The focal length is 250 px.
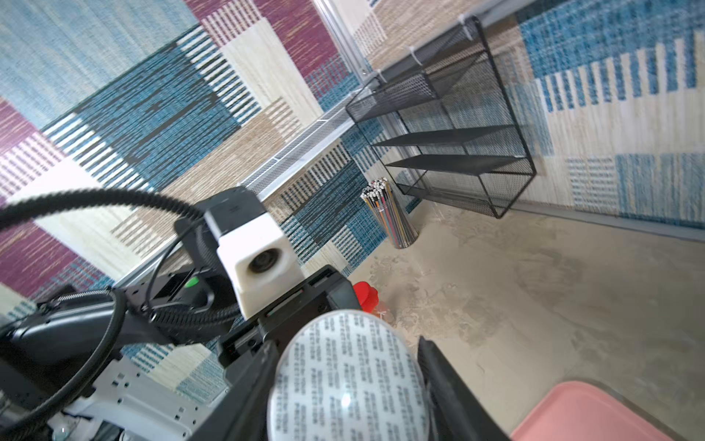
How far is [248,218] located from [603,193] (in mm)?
607

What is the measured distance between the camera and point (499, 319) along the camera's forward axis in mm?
424

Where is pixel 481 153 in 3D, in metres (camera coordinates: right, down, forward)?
(0.321, -0.147, 0.597)

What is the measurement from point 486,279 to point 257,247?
1.629 feet

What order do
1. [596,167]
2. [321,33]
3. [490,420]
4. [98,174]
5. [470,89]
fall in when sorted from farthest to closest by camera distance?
[321,33] → [98,174] → [470,89] → [596,167] → [490,420]

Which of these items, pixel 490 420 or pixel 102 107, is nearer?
pixel 490 420

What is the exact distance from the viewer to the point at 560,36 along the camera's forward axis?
0.355 m

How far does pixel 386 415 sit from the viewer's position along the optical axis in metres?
0.076

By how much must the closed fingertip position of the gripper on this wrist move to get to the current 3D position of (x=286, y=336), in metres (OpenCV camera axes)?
(-0.043, 0.025, 0.075)

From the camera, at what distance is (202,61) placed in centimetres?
59.6

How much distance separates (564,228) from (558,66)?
0.882 ft

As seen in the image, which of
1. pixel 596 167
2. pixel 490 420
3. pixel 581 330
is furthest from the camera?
pixel 596 167

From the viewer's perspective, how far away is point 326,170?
2.518ft

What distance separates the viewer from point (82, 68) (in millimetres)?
517

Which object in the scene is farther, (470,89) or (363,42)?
(363,42)

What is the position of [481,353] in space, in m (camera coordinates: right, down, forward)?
(0.216, 0.205, 0.402)

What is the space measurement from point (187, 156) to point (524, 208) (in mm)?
819

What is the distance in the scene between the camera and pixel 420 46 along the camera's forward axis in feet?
1.593

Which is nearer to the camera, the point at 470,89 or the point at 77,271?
the point at 470,89

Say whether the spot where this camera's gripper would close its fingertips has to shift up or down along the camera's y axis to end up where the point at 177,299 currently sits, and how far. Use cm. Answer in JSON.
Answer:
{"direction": "down", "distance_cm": 2.7}

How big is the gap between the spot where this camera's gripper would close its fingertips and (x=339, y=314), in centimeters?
1.6

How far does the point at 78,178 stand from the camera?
1.802 feet

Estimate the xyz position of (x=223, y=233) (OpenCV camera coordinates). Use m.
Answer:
(-0.066, 0.008, 0.130)

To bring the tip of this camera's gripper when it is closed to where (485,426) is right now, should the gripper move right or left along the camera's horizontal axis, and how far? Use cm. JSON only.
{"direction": "right", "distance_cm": 3.2}

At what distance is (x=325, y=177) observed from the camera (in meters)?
0.771

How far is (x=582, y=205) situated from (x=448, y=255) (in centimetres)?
27.0

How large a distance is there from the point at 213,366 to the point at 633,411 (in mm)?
891
